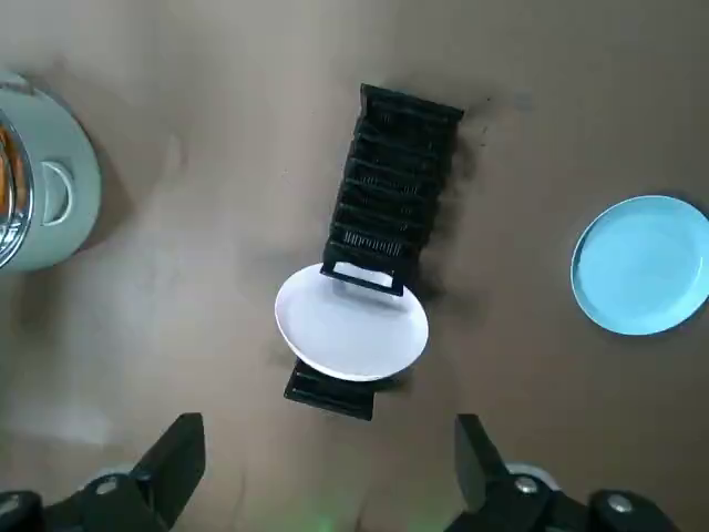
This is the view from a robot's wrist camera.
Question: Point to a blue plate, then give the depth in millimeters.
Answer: <643, 266>, 566 mm

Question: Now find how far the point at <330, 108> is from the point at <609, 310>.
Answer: 464 mm

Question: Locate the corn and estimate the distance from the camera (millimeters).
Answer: I don't see any corn in this image.

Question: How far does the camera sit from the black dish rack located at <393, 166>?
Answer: 529 mm

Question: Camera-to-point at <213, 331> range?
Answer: 632 mm

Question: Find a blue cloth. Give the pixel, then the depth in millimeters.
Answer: I'd need a view that shows the blue cloth, and this one doesn't.

